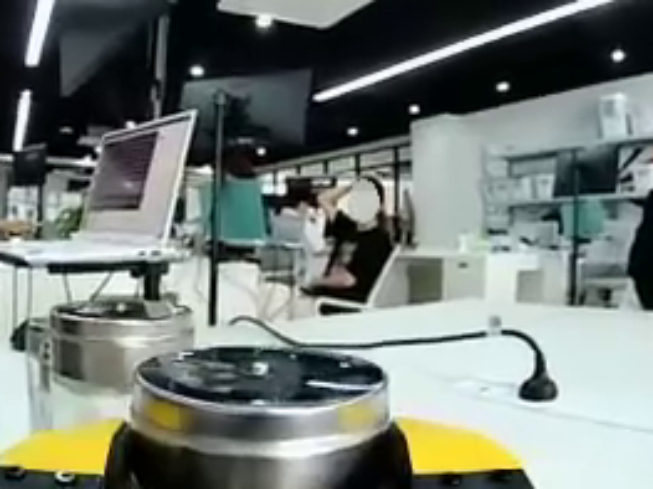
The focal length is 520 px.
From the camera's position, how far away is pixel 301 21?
365.0 centimetres

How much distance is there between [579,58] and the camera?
4.806 m

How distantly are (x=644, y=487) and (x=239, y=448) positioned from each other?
28.0 centimetres

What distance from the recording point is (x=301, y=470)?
88mm

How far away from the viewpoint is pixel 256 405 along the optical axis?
8.8 cm

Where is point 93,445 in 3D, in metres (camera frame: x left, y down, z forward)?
(0.043, 0.040, 0.088)

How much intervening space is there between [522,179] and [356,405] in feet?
19.121

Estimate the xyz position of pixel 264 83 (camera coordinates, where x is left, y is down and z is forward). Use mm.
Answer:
(251, -669, 2096)

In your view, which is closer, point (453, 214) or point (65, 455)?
point (65, 455)

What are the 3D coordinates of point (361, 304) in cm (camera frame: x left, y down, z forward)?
(-17.3, 29.3, 257.2)

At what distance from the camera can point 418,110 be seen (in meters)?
6.102

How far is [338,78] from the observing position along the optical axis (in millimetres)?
5342

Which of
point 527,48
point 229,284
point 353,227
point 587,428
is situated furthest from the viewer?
point 527,48

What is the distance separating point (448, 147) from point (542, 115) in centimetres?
116.3

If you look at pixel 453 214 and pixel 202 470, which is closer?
pixel 202 470

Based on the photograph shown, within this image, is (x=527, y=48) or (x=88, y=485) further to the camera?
(x=527, y=48)

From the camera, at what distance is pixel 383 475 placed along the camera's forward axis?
0.330 ft

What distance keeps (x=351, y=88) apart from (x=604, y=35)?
2.750 m

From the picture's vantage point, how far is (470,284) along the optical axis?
3.425 m

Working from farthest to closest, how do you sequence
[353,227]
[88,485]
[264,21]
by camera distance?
[264,21]
[353,227]
[88,485]

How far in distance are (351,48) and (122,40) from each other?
4386mm

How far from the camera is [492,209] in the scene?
5694mm

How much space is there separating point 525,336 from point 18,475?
0.439 meters
